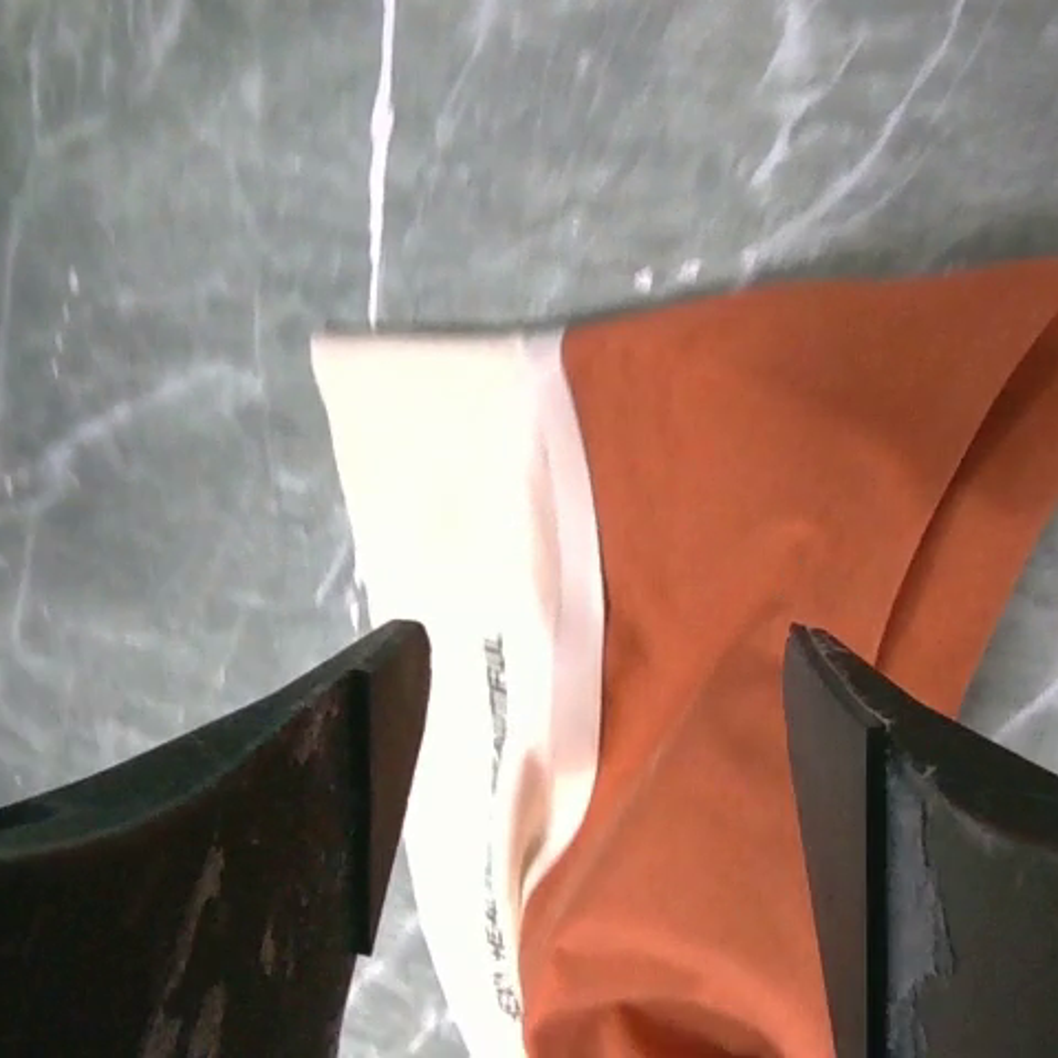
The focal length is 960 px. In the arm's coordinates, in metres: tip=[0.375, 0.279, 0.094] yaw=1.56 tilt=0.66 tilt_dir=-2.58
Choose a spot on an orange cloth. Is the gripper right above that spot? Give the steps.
Orange cloth: pixel (836, 428)
Where the gripper would land: (744, 511)
Offset right in the image ≈ 0.020 m
Offset up in the image ≈ 0.021 m
Image right, in the arm's axes = (cos(yaw), sin(yaw)) = (cos(1.56), sin(1.56)) = (0.011, 1.000)
Image up, in the arm's axes = (-sin(yaw), cos(yaw)) = (-1.000, 0.011)
Move = offset right * image right + offset up * image up = 0.020 * (0.011, 1.000) + 0.021 * (-1.000, 0.011) = (-0.021, 0.020) m
New position = tip + move = (0.375, 0.279) + (-0.021, 0.020) = (0.354, 0.299) m
Length of the move = sqrt((-0.021)^2 + 0.020^2) = 0.029 m
Lined up (within 0.02 m)? 0.029 >= 0.02, so no
